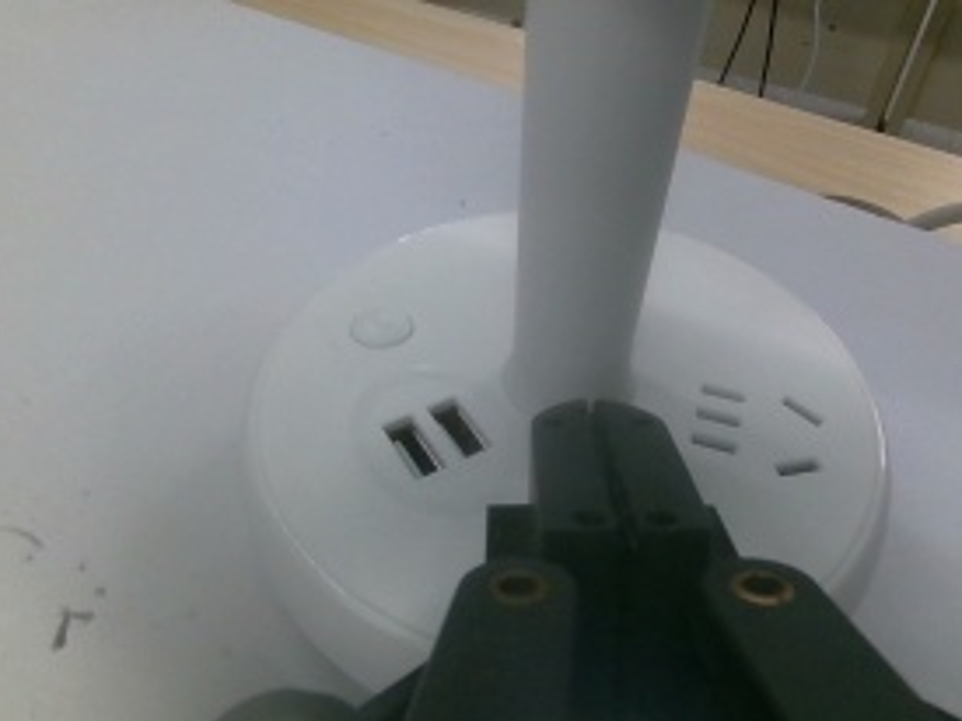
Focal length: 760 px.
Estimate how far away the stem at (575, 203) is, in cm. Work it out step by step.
True size ≈ 2.0 cm
Edges: (520, 201), (663, 208)
Size in the image = √((663 - 520)² + (208 - 201)²) = 143 px
Distance = focal length × true size / size in the image = 760 × 2.0 / 143 = 10.6 cm
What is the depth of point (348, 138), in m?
0.26
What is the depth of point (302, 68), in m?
0.29
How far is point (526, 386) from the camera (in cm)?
13.0
